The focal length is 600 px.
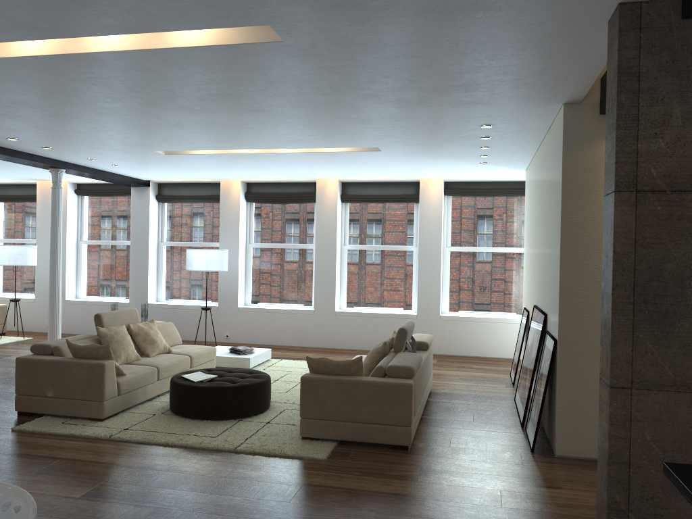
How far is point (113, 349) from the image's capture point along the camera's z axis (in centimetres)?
666

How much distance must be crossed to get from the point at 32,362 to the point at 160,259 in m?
5.92

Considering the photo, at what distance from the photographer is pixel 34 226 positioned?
12.4m

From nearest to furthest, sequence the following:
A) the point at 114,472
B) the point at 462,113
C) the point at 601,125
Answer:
the point at 114,472, the point at 601,125, the point at 462,113

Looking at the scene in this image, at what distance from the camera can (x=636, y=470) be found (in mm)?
3056

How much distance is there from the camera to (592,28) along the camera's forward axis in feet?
11.2

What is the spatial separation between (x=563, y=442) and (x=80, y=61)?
4816 mm

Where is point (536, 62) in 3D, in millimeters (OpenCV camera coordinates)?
(1284, -1325, 4032)

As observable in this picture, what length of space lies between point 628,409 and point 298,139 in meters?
4.84

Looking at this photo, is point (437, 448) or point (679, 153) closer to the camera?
point (679, 153)

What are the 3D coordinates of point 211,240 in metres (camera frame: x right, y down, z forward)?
(-2.60, -0.36, 11.54)

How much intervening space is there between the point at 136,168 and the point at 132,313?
10.2ft

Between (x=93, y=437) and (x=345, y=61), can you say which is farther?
(x=93, y=437)

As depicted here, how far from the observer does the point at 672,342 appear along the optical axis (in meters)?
3.02

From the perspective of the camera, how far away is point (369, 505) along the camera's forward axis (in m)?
4.02

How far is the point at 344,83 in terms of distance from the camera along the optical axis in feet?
15.1

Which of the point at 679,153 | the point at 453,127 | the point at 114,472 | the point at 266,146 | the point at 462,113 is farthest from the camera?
the point at 266,146

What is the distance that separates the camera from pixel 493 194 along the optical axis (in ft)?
33.7

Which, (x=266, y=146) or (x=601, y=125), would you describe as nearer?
(x=601, y=125)

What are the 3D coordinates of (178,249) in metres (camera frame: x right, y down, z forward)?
(-3.27, -0.19, 11.65)

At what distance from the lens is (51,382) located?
19.3ft

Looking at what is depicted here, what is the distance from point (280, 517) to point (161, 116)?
394 centimetres

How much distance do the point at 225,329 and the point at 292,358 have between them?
2.05 m
